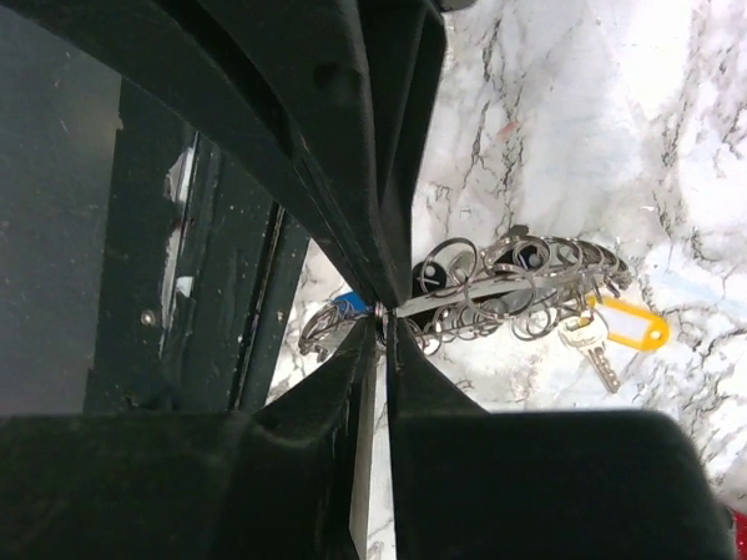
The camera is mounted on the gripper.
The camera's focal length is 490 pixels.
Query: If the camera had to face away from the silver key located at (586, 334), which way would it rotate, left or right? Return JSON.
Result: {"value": "left"}
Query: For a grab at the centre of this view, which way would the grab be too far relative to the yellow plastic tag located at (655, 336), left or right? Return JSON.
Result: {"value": "left"}
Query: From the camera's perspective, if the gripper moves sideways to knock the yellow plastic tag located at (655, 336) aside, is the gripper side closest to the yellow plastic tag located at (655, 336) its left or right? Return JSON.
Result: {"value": "right"}
